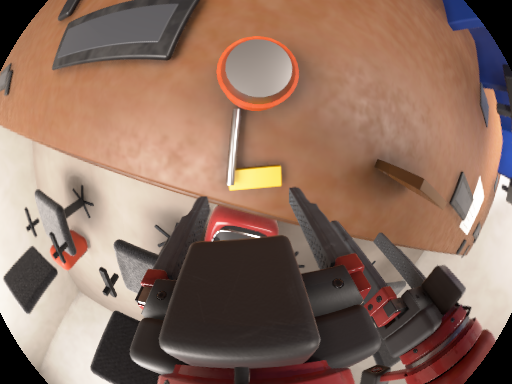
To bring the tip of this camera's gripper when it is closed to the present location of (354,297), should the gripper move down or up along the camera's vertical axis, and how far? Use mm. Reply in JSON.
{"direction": "down", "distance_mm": 29}

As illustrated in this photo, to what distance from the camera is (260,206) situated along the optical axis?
12.51 inches

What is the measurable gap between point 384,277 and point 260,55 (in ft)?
9.28

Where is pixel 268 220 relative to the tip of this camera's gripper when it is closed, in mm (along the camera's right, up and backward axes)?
(84, -168, -866)

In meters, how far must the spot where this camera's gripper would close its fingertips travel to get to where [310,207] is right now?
0.07

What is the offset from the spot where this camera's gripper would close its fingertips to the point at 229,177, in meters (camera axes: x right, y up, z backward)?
(-0.034, 0.030, -0.095)

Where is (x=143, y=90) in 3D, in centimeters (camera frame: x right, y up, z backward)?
(-20.0, 18.1, -21.9)

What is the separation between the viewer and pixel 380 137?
27.4 cm

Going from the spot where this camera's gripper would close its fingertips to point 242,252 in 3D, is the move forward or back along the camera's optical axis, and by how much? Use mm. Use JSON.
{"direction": "back", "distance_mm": 125}

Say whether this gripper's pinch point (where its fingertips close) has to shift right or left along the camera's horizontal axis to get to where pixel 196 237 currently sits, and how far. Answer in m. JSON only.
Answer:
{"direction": "left", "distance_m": 0.038}

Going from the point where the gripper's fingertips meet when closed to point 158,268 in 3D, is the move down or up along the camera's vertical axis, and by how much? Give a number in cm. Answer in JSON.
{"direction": "down", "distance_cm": 3.4}

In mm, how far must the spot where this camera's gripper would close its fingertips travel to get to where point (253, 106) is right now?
110

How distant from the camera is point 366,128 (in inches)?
10.50

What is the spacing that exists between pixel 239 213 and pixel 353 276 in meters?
0.95

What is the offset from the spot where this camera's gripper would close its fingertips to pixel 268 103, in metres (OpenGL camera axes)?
(0.022, 0.113, -0.016)

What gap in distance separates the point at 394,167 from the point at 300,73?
0.24 metres

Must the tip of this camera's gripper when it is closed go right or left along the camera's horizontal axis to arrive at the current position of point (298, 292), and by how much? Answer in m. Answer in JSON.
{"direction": "right", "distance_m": 0.016}

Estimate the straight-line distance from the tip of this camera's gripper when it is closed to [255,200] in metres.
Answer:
0.14

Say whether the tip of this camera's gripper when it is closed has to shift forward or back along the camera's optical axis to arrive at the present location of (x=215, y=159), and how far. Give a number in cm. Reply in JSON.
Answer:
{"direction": "forward", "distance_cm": 11.1}

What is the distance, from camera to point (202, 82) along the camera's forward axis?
0.744ft
